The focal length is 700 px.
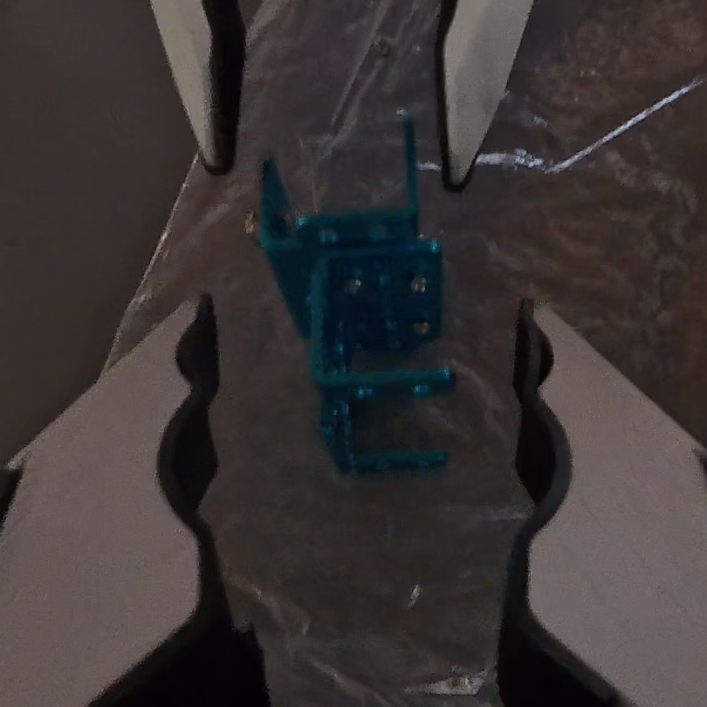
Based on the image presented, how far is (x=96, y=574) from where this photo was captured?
76 millimetres

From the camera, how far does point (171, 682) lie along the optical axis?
6.7cm

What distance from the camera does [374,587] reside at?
0.534ft

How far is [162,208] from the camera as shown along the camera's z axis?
0.686ft

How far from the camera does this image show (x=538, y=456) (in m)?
0.10

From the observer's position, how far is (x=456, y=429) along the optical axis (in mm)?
176
